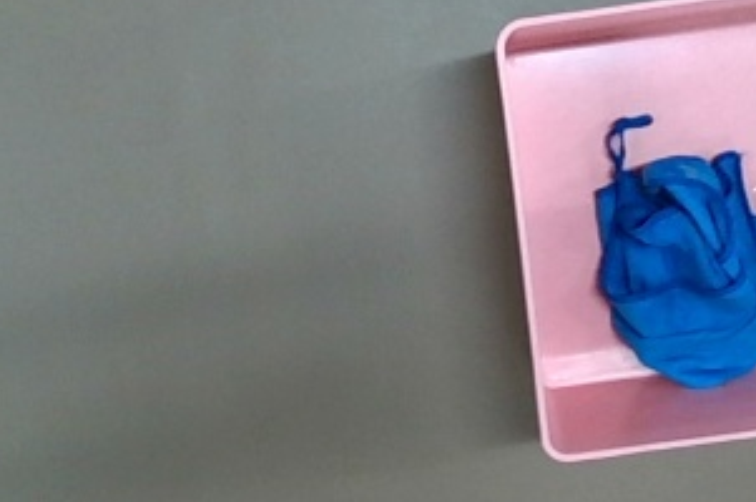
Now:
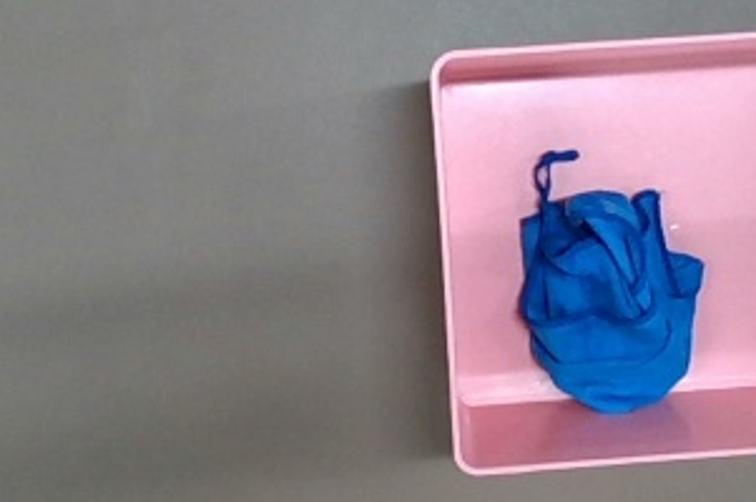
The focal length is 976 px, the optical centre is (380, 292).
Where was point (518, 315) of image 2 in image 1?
[597, 290]
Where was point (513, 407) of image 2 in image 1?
[598, 387]
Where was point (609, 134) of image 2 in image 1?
[684, 95]
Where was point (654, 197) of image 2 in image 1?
[735, 158]
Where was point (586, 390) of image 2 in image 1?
[673, 365]
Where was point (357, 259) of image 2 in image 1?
[427, 243]
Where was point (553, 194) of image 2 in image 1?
[628, 162]
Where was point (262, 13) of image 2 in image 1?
out of view
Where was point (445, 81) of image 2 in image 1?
[510, 52]
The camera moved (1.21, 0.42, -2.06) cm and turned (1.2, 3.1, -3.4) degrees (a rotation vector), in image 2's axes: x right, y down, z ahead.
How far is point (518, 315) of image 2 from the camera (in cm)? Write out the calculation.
Match in image 1: (597, 290)
Lens distortion: small
Corrected for the turn = (597, 290) rotated by (-1.2, -3.1, 3.4) degrees = (541, 322)
Parallax in x = 541 - 518 = 23 px
Pixels from centre = 541 - 380 = 161 px
Depth = (focal length × move right - pixels from centre × move ahead) / parallax = (976 × 1.21 - 161 × (-2.06)) / 23 = (1180.96 - (-331.66)) / 23 = 1512.62 / 23 = 65.8 cm
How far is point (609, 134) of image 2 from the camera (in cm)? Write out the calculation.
Match in image 1: (684, 95)
Lens distortion: small
Corrected for the turn = (684, 95) rotated by (-1.2, -3.1, 3.4) degrees = (636, 135)
Parallax in x = 636 - 609 = 27 px
Pixels from centre = 636 - 380 = 256 px
Depth = (focal length × move right - pixels from centre × move ahead) / parallax = (976 × 1.21 - 256 × (-2.06)) / 27 = (1180.96 - (-527.36)) / 27 = 1708.32 / 27 = 63.3 cm
